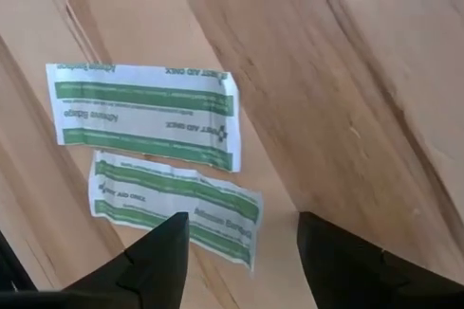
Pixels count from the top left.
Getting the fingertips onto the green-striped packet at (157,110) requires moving 0.034 m left, 0.036 m up and 0.023 m forward.
